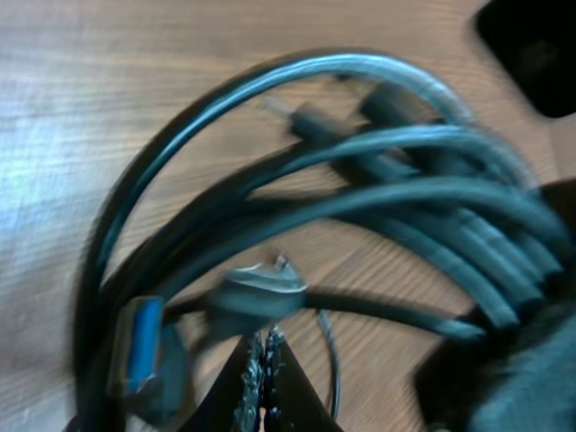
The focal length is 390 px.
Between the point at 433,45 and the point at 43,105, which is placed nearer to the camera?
the point at 43,105

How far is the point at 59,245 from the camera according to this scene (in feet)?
0.59

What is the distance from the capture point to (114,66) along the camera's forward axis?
209 millimetres

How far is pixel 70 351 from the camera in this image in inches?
7.02

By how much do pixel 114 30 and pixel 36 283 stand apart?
0.14m

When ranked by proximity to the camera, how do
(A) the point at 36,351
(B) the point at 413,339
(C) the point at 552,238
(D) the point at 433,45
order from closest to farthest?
(C) the point at 552,238
(A) the point at 36,351
(B) the point at 413,339
(D) the point at 433,45

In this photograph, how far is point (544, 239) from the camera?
8.3 cm

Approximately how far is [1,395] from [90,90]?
0.15 metres

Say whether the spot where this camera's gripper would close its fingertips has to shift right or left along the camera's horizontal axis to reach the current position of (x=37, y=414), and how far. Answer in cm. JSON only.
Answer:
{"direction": "left", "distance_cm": 10.6}

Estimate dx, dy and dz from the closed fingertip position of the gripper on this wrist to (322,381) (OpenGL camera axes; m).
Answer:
(0.031, -0.087, -0.192)

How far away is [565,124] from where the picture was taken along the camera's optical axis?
73.3 centimetres

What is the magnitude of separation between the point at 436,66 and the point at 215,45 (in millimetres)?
313

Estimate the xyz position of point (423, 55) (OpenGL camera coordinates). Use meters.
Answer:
(0.153, 0.182, -0.450)

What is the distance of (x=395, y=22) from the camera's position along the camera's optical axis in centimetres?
41.8

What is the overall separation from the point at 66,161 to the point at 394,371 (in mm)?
304

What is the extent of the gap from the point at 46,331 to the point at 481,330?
0.590 ft

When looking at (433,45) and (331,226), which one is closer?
(331,226)

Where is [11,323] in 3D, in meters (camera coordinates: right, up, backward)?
(-0.122, -0.047, -0.164)

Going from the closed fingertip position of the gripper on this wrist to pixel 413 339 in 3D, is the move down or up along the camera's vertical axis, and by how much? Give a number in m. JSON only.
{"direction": "down", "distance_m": 0.081}

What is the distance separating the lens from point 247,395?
0.07 m

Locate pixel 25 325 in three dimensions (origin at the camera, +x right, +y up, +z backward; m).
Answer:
(-0.118, -0.049, -0.167)

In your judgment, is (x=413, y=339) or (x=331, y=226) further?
(x=413, y=339)

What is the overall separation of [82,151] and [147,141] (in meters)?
0.04

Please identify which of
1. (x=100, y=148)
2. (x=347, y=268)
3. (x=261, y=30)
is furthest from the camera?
(x=347, y=268)

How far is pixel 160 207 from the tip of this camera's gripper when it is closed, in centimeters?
14.4

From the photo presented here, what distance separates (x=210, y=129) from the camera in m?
0.25

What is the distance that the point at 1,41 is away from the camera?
0.17 meters
